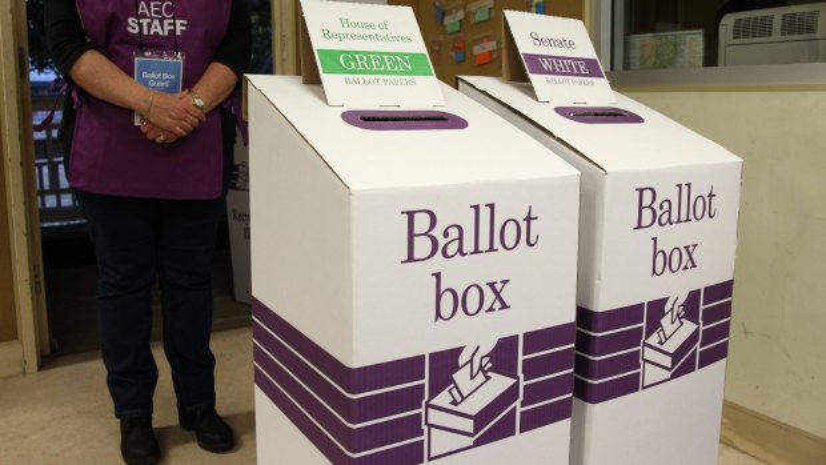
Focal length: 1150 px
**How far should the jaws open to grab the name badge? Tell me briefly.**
Looks like 0.11 metres.

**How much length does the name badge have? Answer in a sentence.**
I make the name badge about 0.16 metres.

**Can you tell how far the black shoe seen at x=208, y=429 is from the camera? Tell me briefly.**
Somewhere near 2.51 metres.

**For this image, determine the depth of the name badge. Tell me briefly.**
2.25 metres from the camera.

